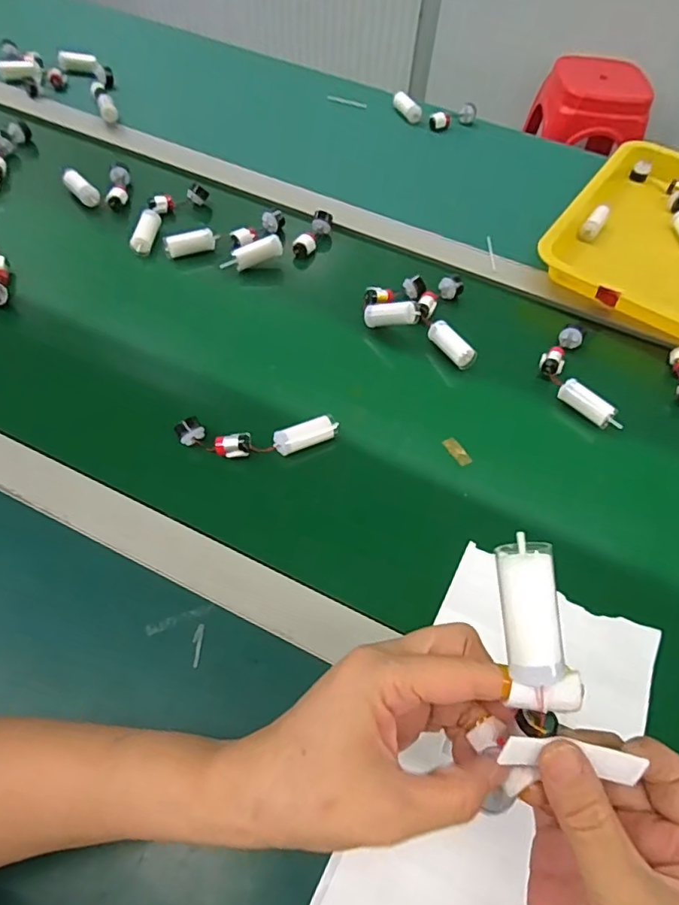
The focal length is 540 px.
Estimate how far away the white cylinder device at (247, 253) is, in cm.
57.9
